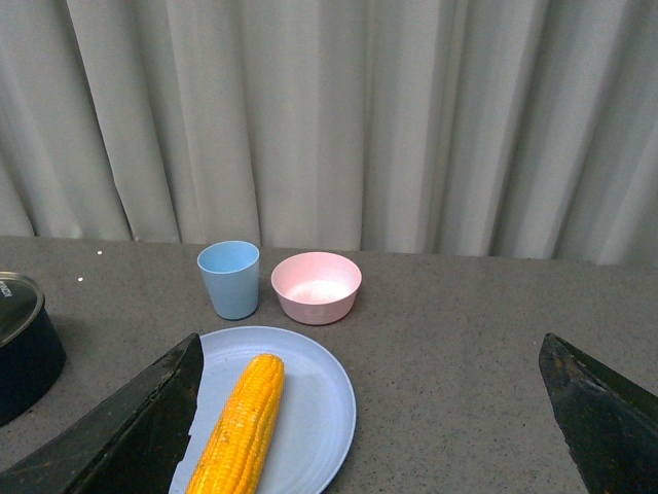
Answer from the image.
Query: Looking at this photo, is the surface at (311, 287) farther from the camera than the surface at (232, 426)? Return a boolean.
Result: true
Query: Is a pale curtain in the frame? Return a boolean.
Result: true
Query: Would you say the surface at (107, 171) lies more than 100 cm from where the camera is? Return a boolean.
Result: false
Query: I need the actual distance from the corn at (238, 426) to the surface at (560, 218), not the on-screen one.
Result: 58 cm
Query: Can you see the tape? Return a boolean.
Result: false
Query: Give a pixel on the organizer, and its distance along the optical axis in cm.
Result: I'd need a view that shows the organizer, and this one doesn't.
